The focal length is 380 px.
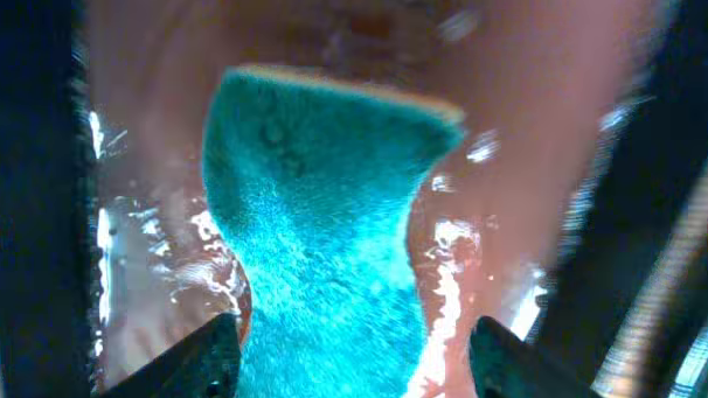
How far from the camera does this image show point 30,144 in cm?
10.4

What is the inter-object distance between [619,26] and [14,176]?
0.599 ft

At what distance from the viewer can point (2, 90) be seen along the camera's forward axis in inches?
3.68

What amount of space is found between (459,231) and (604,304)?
0.054 meters

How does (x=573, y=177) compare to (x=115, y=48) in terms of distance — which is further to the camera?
(x=573, y=177)

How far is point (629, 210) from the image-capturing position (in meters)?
0.125

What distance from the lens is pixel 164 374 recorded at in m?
0.063

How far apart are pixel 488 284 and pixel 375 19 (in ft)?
0.345

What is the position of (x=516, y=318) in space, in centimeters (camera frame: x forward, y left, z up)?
(15.5, -6.7, -4.9)

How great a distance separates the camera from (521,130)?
0.420 ft

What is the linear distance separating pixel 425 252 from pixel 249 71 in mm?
88

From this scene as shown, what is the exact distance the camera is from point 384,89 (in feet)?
0.398

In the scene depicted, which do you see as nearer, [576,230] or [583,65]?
[583,65]

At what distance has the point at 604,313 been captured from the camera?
0.423 ft

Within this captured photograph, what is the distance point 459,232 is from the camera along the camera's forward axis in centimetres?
14.0

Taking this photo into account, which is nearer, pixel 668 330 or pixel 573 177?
pixel 573 177

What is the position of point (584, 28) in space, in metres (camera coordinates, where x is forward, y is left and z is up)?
(0.118, -0.072, 0.053)
